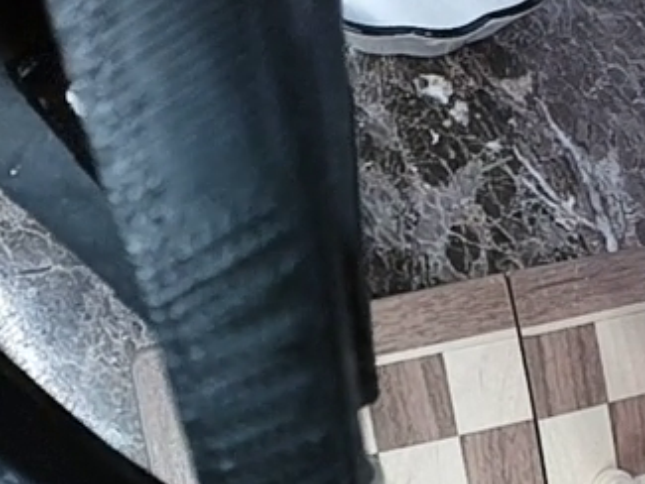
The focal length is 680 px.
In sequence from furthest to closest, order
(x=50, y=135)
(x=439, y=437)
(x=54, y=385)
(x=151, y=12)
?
(x=54, y=385)
(x=439, y=437)
(x=50, y=135)
(x=151, y=12)

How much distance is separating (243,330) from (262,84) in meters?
0.015

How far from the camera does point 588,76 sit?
11.08 inches

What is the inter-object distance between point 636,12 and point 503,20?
3.65 inches

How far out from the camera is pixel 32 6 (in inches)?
3.08

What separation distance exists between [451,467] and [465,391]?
0.028 meters

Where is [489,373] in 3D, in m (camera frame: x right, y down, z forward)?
(0.060, 0.047, 0.237)

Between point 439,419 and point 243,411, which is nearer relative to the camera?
point 243,411

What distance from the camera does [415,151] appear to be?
0.279m

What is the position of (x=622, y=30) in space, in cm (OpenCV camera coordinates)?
(13.8, -9.9, 28.5)

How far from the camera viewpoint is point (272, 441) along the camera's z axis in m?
0.043

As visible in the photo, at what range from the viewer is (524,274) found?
24.2cm

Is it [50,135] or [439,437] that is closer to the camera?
[50,135]

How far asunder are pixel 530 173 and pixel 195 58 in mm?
260

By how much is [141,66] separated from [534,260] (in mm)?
255

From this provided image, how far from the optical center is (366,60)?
287 mm

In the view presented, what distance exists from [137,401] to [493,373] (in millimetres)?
131

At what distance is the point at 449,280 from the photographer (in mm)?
269

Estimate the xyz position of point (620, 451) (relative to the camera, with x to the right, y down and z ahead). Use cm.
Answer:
(11.2, 7.6, 22.9)

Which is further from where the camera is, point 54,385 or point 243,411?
point 54,385

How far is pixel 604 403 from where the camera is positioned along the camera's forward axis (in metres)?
0.233

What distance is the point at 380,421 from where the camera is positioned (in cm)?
23.6

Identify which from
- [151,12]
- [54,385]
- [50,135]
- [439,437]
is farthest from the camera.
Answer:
[54,385]
